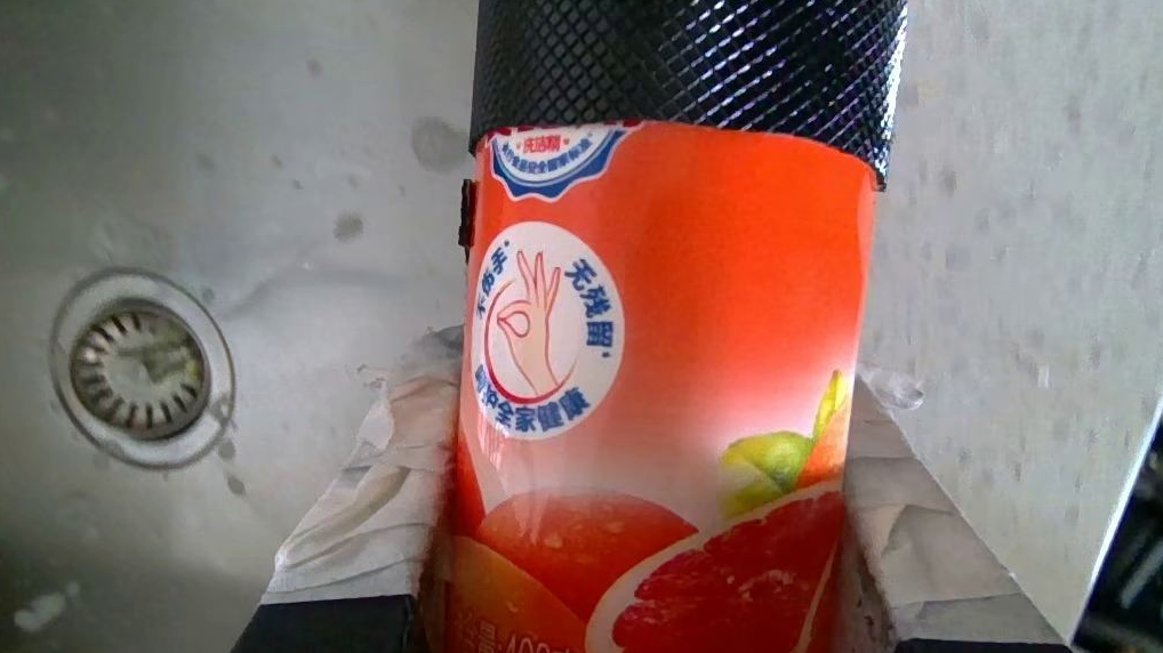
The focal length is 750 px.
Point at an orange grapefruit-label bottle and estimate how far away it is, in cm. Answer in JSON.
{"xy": [671, 236], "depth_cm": 8.6}
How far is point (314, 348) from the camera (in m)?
0.41
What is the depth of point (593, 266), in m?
0.09
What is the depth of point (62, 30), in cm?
39.2
